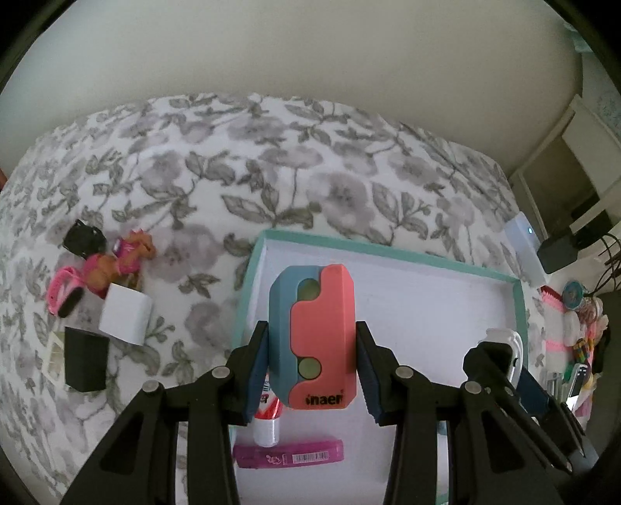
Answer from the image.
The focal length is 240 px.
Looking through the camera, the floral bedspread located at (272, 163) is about 24.3 cm away.
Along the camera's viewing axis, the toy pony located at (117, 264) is 16.1 cm out.
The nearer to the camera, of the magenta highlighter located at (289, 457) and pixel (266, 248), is the magenta highlighter located at (289, 457).
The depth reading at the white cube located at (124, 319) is 14.3 cm.
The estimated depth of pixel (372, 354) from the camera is 8.9 cm.
